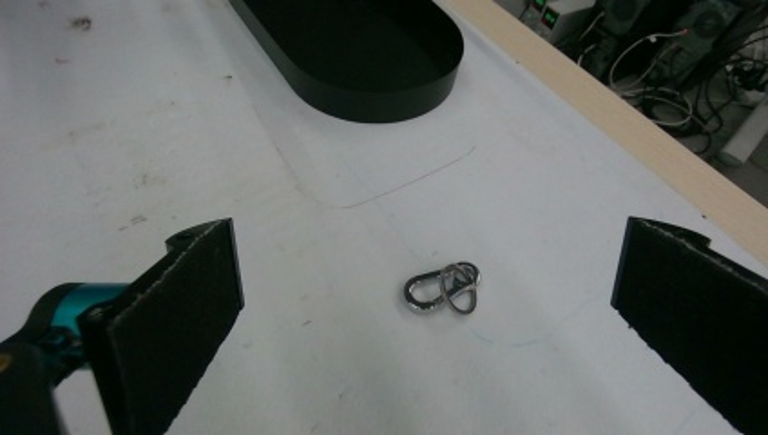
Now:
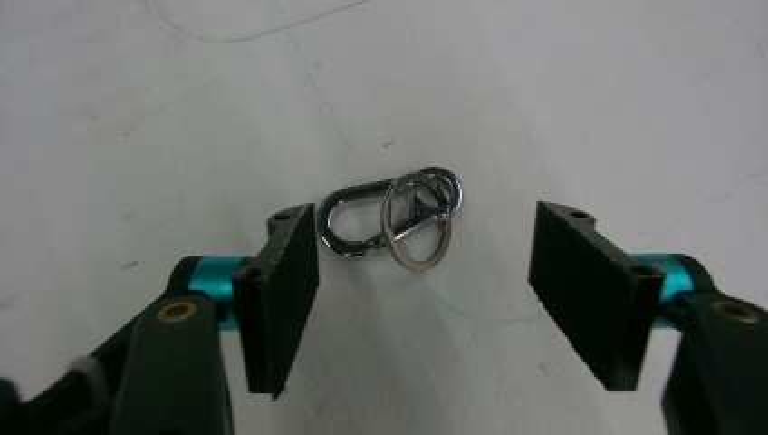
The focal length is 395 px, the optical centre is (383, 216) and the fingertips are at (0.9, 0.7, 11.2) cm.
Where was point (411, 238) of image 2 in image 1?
[457, 299]
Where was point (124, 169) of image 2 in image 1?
[299, 274]
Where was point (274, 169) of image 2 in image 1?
[376, 268]
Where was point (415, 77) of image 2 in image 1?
[445, 217]
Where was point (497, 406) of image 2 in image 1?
[520, 396]
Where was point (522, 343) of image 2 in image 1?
[528, 357]
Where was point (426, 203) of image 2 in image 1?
[461, 280]
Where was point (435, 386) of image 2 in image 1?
[481, 385]
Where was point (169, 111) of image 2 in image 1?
[319, 244]
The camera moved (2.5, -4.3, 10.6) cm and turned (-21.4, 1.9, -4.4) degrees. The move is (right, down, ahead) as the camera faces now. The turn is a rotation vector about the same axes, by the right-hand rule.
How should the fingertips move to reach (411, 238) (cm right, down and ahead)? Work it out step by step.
Match in image 1: (457, 299)
Lens distortion: small
Corrected for the turn = (457, 299) rotated by (21.4, -1.9, 4.4) degrees = (442, 155)
Shift in y = 155 - 238 = -83 px
Pixels from centre = 155 - 216 = -61 px
Depth = (focal length × move down - pixels from centre × move ahead) / shift = (395 × (-4.3) - (-61) × 10.6) / (-83) = (-1698.5 - (-646.6)) / (-83) = -1051.9 / (-83) = 12.7 cm
Right of the camera = (x - centre x) × depth / focal length = (411 - 383) × 12.7 / 395 = 0.9 cm
Down from the camera = (y - centre y) × depth / focal length = (238 - 216) × 12.7 / 395 = 0.7 cm
From the fingertips = (right, down, depth) - fingertips = (0.9, 0.7, 12.7) - (0.9, 0.7, 11.2) = (0.0, 0.0, 1.5) cm
Would the fingertips close on that exact spot? maybe
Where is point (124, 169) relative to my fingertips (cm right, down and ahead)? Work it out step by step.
Match in image 1: (299, 274)
Lens distortion: small
Corrected for the turn = (299, 274) rotated by (21.4, -1.9, 4.4) degrees = (285, 117)
Shift in x = 285 - 124 = 161 px
Pixels from centre = 285 - 383 = -98 px
Depth = (focal length × move right - pixels from centre × move ahead) / shift = (395 × 2.5 - (-98) × 10.6) / 161 = (987.5 - (-1038.8)) / 161 = 2026.3 / 161 = 12.6 cm
Right of the camera = (x - centre x) × depth / focal length = (124 - 383) × 12.6 / 395 = -8.3 cm
Down from the camera = (y - centre y) × depth / focal length = (169 - 216) × 12.6 / 395 = -1.5 cm
From the fingertips = (right, down, depth) - fingertips = (-8.3, -1.5, 12.6) - (0.9, 0.7, 11.2) = (-9.2, -2.2, 1.4) cm
Would the fingertips close on that exact spot? no
